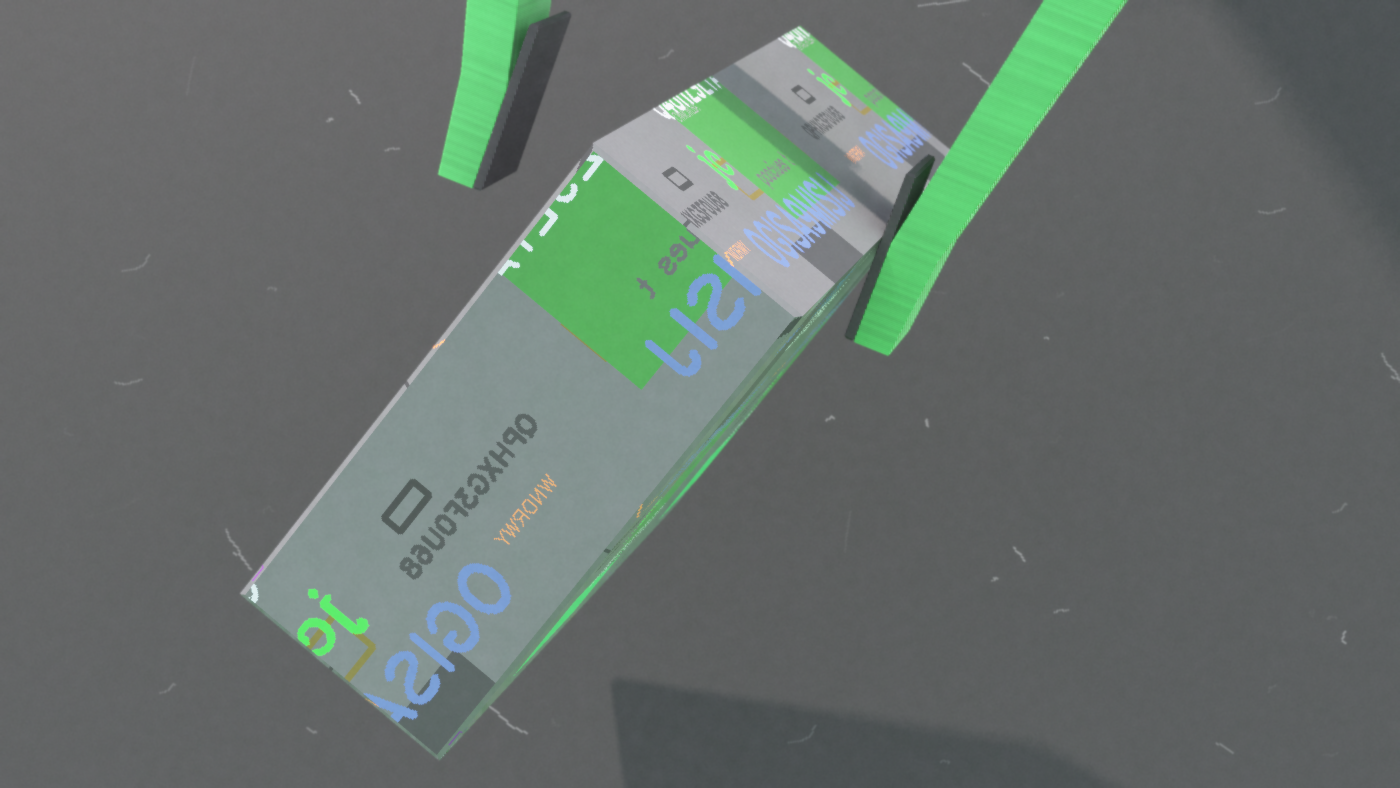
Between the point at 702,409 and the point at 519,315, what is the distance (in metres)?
0.03

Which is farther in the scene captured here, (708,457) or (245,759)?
(245,759)

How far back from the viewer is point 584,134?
772mm

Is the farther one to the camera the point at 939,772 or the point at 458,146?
the point at 939,772

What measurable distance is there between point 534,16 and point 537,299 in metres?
0.10

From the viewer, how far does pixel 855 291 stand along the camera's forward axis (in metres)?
0.76

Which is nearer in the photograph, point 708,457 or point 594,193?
point 594,193

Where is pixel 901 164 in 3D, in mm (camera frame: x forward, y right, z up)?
(657, 36, 41)

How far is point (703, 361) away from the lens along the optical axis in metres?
0.54

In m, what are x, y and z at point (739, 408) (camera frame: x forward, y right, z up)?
(0.601, 0.006, -0.002)

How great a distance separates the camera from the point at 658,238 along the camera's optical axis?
0.53 meters

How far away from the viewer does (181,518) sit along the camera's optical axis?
0.75 m

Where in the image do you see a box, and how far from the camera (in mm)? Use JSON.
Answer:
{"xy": [591, 382], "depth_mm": 539}

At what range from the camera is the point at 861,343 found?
60.6cm

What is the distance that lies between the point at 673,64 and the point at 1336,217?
14.1cm

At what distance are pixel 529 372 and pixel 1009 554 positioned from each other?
0.23 meters

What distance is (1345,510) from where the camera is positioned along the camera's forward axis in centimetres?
74.9

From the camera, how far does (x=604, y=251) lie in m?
0.54
